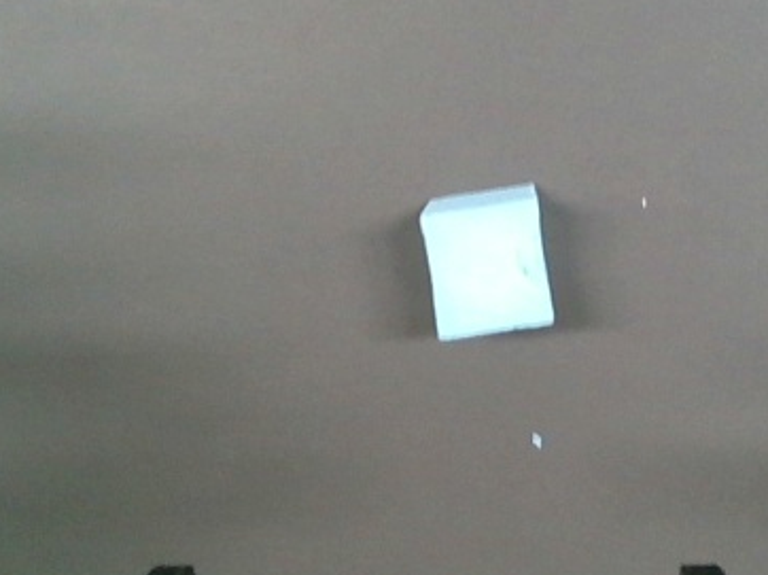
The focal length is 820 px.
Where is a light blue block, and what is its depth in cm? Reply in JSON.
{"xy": [482, 236], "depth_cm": 40.5}
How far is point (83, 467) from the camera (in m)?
0.48
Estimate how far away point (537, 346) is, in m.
0.46
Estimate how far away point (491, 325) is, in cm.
41.6
